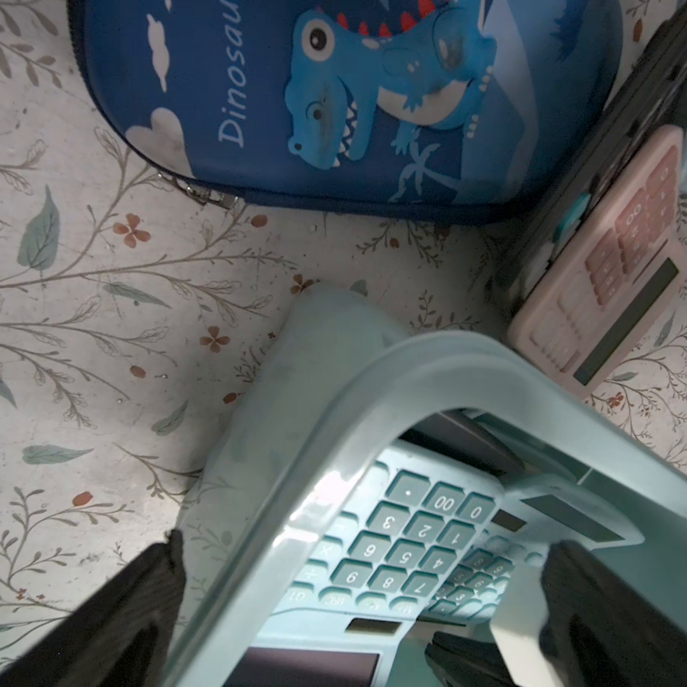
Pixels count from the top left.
Suppose a half-photo thumbnail must exclude the pink calculator located at (620, 270). Which half, right or left, should it show?
a: left b: right
a
Which direction in the picture, right or left, would the pink calculator located at (620, 270) travel if it were pushed directly toward the gripper?
a: right b: left
b
